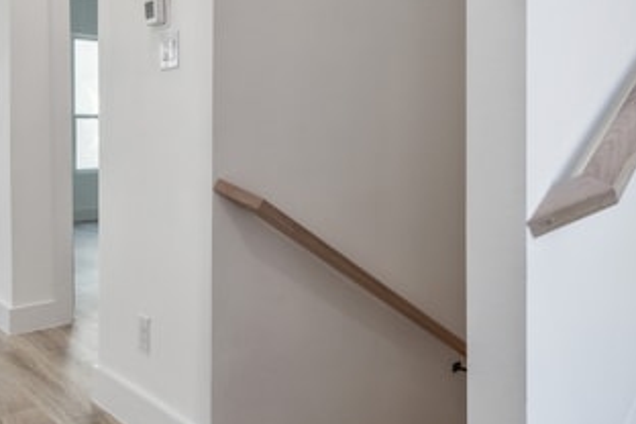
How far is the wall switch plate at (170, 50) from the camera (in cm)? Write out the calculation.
Endpoints: (169, 30), (170, 70)
Physical size ≈ 12.5 cm
Apparent size = √((170 - 169)² + (70 - 30)²) = 40 px
Focal length ≈ 610 px
Distance = focal length · physical size / apparent size = 610 · 12.5 / 40 = 190.6 cm
